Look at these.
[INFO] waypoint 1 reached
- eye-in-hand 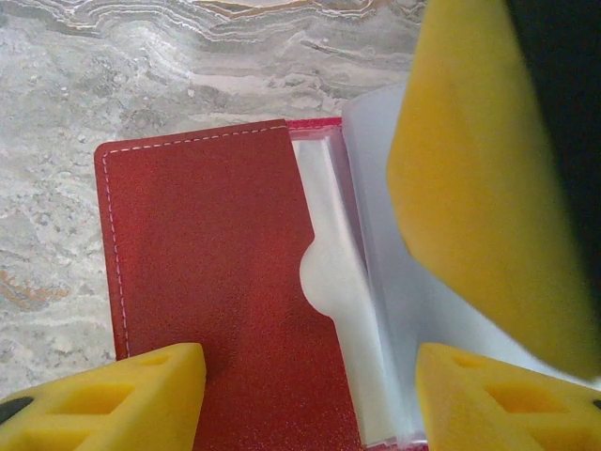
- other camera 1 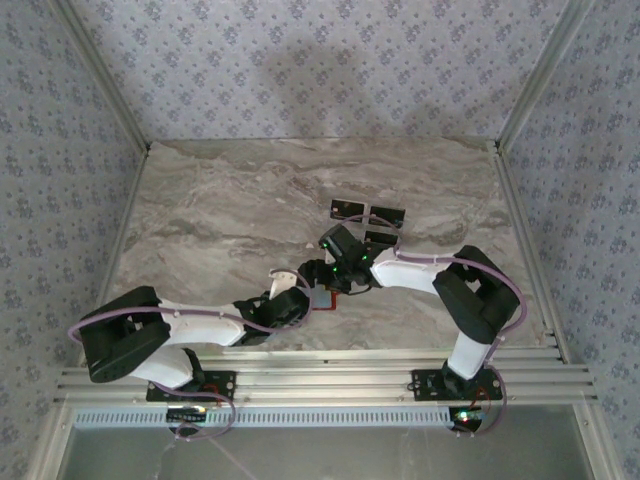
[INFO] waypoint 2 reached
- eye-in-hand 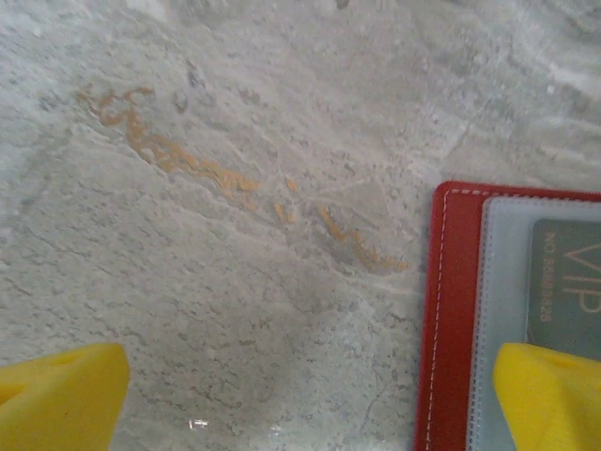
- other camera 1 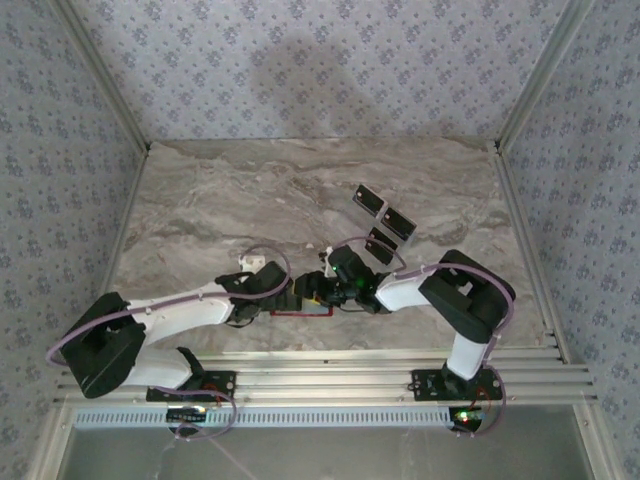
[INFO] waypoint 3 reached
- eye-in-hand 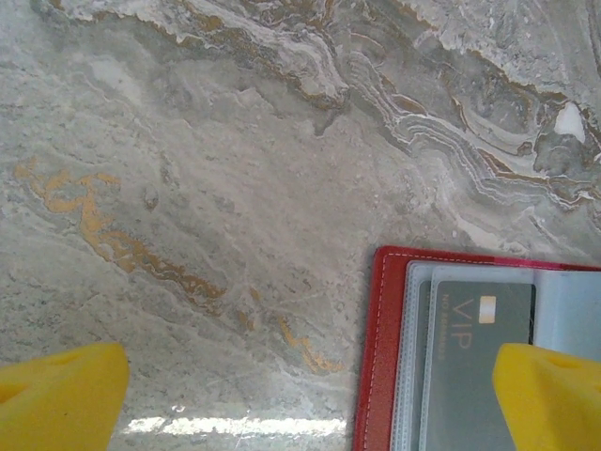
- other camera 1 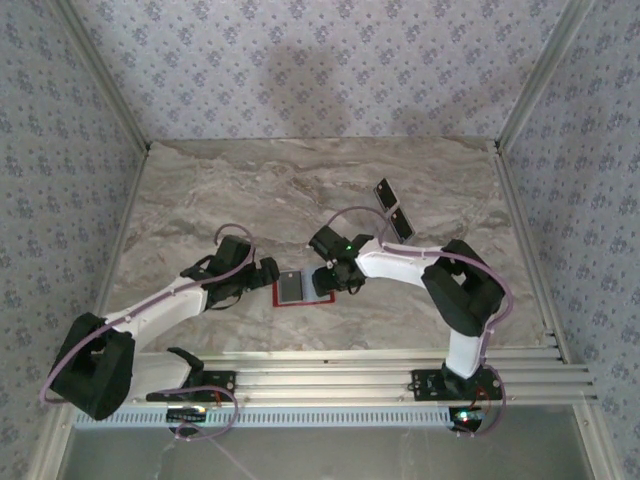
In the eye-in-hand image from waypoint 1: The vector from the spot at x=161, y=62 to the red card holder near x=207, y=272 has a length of 7.8 cm.
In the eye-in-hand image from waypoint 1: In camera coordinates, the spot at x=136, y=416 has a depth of 6.0 cm.
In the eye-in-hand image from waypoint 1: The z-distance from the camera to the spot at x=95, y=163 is 10.8 cm.
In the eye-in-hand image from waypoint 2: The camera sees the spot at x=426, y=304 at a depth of 11.4 cm.
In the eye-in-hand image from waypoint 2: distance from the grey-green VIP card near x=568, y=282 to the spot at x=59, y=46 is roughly 18.7 cm
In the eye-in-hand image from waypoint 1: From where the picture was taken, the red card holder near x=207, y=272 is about 10.1 cm away.
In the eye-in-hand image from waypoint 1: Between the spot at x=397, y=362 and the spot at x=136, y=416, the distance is 6.9 cm.
